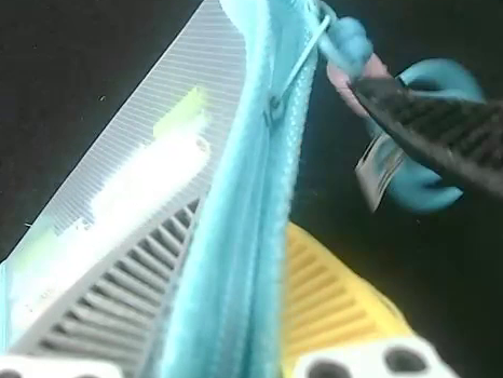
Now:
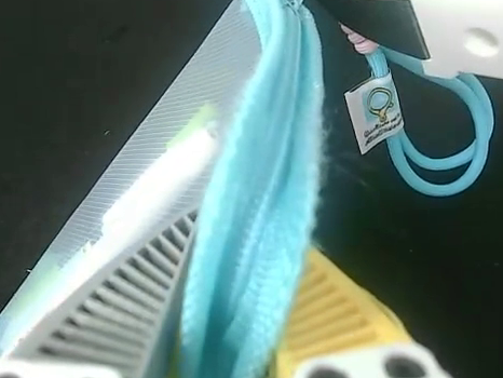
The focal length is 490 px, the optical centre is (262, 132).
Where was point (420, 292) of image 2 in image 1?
[415, 256]
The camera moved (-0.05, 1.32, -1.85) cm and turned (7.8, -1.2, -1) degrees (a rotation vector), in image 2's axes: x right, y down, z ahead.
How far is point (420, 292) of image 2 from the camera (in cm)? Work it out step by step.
Match in image 1: (415, 256)
Lens distortion: small
Without the rotation = (415, 256) rotated by (-7.8, 1.2, 1) degrees = (431, 334)
Disparity in y = 334 − 292 = 42 px
Pixels from centre = 334 − 132 = 202 px
Depth = (focal length × move down − pixels from centre × move ahead) ÷ disparity = (490 × 1.32 − 202 × (-1.85)) ÷ 42 = (646.8 − (-373.7)) ÷ 42 = 1020.5 ÷ 42 = 24.3 cm
